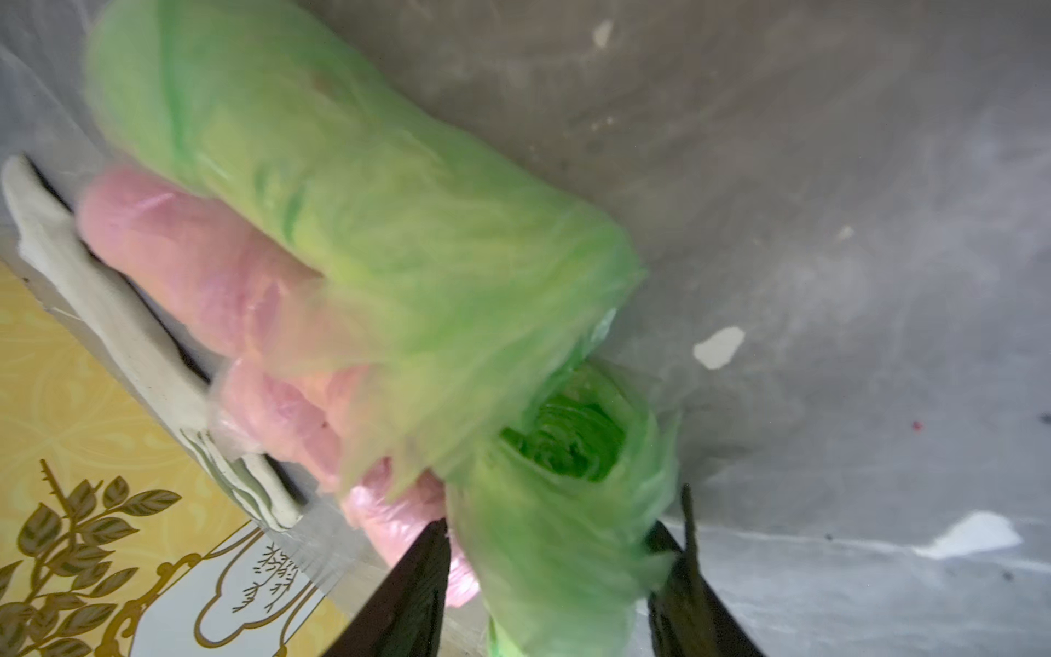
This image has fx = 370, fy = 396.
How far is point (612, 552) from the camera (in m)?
0.072
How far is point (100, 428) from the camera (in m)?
0.385
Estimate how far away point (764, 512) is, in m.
0.087
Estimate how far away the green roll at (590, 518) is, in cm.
7.7
